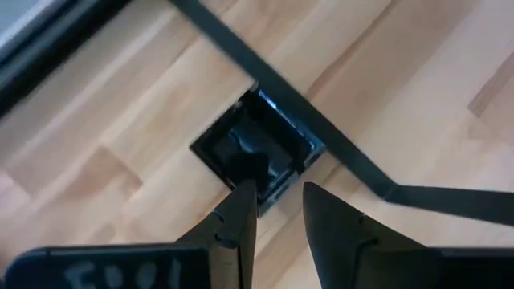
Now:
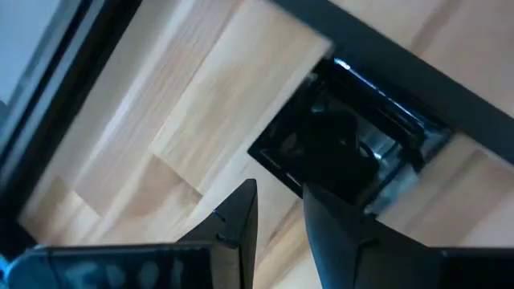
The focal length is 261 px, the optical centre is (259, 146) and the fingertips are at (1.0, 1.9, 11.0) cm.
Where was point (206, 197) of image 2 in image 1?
[145, 185]
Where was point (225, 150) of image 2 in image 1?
[169, 147]
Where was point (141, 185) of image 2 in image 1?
[83, 171]
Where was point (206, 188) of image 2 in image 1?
[147, 177]
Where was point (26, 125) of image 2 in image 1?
out of view
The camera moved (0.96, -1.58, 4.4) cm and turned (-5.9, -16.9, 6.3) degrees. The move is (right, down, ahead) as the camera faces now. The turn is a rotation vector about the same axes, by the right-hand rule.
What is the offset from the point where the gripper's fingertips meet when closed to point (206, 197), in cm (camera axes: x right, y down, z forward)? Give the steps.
Match in image 1: (145, 185)
Lens distortion: small
Corrected for the turn = (145, 185) rotated by (5.9, 16.9, -6.3) degrees = (232, 163)
Disparity in y = 163 − 197 = -34 px
Pixels from centre = 163 − 146 = 17 px
Depth = (focal length × move down − pixels from centre × move ahead) ÷ disparity = (261 × (-1.58) − 17 × 4.4) ÷ (-34) = (-412.38 − 74.8) ÷ (-34) = -487.18 ÷ (-34) = 14.3 cm
Right of the camera = (x − centre x) × depth ÷ focal length = (206 − 259) × 14.3 ÷ 261 = -2.9 cm
Down from the camera = (y − centre y) × depth ÷ focal length = (197 − 146) × 14.3 ÷ 261 = 2.8 cm
From the fingertips = (right, down, depth) − fingertips = (-2.9, 2.8, 14.3) − (1.0, 1.9, 11.0) = (-3.9, 0.9, 3.3) cm
Between the fingers? no
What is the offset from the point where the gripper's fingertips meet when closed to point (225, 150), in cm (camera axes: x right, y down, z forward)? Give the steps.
Match in image 1: (169, 147)
Lens distortion: small
Corrected for the turn = (169, 147) rotated by (5.9, 16.9, -6.3) degrees = (248, 126)
Disparity in y = 126 − 150 = -24 px
Pixels from centre = 126 − 146 = -20 px
Depth = (focal length × move down − pixels from centre × move ahead) ÷ disparity = (261 × (-1.58) − (-20) × 4.4) ÷ (-24) = (-412.38 − (-88)) ÷ (-24) = -324.38 ÷ (-24) = 13.5 cm
Right of the camera = (x − centre x) × depth ÷ focal length = (225 − 259) × 13.5 ÷ 261 = -1.8 cm
Down from the camera = (y − centre y) × depth ÷ focal length = (150 − 146) × 13.5 ÷ 261 = 0.2 cm
From the fingertips = (right, down, depth) − fingertips = (-1.8, 0.2, 13.5) − (1.0, 1.9, 11.0) = (-2.8, -1.7, 2.5) cm
Between the fingers? no
